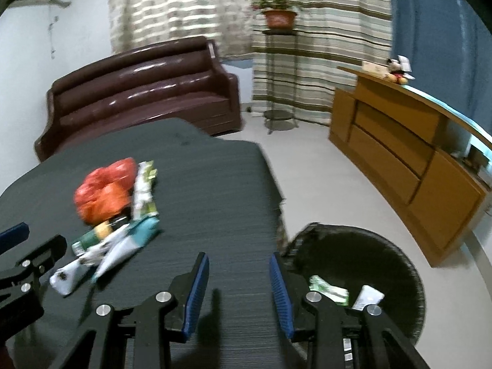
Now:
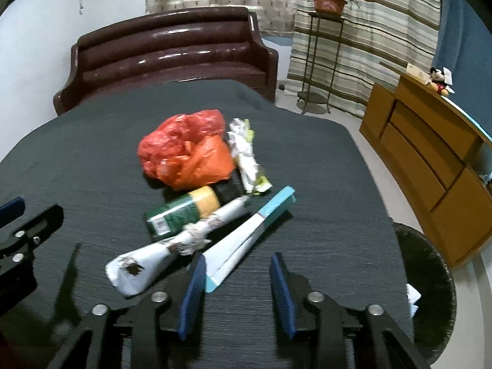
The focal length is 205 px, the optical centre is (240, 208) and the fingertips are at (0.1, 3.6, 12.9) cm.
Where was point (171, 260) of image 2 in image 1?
[86, 270]
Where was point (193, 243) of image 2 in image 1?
[93, 258]
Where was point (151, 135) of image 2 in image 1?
[80, 187]
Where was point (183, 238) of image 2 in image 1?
[87, 255]
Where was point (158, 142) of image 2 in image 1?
[82, 192]
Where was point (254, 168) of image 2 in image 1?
[146, 202]
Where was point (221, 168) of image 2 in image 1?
[113, 206]
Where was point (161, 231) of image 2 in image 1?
[78, 252]
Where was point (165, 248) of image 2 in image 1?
[77, 262]
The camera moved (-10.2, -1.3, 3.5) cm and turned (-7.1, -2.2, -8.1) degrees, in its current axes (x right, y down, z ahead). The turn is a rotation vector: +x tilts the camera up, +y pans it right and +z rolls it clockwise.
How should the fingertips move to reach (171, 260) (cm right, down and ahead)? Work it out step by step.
Same point in image 1: (86, 270)
Lens distortion: too large to triangulate
Depth ≈ 11.7 cm
Right of the camera ≈ -4.2 cm
Down from the camera ≈ 3.2 cm
From the fingertips = (right, down, depth) - fingertips = (-4.2, 3.2, 11.7) - (0.1, 3.6, 12.9) = (-4.3, -0.4, -1.2) cm
Is that point where the fingertips would close? maybe
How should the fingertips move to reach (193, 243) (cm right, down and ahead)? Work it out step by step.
Same point in image 1: (93, 258)
Lens distortion: too large to triangulate
Depth ≈ 11.8 cm
Right of the camera = (x - centre x) * depth / focal length = (193 - 240) * 11.8 / 205 = -2.7 cm
Down from the camera = (y - centre y) * depth / focal length = (243 - 208) * 11.8 / 205 = 2.0 cm
From the fingertips = (right, down, depth) - fingertips = (-2.7, 2.0, 11.8) - (0.1, 3.6, 12.9) = (-2.8, -1.6, -1.1) cm
Is that point where the fingertips would close? maybe
